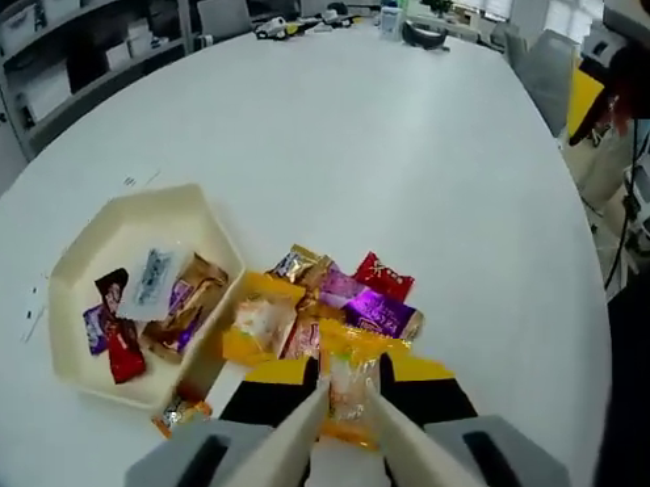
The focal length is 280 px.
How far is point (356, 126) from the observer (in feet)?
1.187

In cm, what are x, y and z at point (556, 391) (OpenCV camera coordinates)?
(18.3, 12.5, 14.1)

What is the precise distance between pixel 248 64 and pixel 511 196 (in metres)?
0.670

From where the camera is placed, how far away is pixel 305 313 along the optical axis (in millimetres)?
190

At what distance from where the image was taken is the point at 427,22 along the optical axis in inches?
79.77

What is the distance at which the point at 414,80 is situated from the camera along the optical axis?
0.508m

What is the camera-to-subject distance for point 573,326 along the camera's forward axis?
173 mm

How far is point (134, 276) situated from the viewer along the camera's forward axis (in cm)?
19.7

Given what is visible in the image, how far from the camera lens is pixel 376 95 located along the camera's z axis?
441mm

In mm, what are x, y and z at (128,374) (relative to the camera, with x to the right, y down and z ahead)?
(-148, 98, 150)

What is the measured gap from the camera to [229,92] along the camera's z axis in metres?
0.465

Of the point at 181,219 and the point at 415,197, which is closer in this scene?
the point at 181,219

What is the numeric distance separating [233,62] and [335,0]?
111.81 inches

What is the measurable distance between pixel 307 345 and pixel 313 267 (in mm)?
64

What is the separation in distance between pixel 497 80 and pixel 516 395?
849 millimetres

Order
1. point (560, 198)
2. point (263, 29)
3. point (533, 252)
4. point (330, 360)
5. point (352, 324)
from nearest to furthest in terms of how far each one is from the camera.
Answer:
1. point (330, 360)
2. point (352, 324)
3. point (533, 252)
4. point (560, 198)
5. point (263, 29)

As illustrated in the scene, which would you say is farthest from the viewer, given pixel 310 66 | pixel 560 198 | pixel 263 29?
pixel 263 29

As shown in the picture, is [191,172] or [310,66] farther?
[310,66]

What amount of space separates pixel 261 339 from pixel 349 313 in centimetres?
6.2

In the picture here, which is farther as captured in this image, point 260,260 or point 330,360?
point 260,260

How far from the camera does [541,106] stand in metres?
0.609

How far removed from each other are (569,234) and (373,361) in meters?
0.300

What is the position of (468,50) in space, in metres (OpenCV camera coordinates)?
(0.628, -0.866, 0.895)
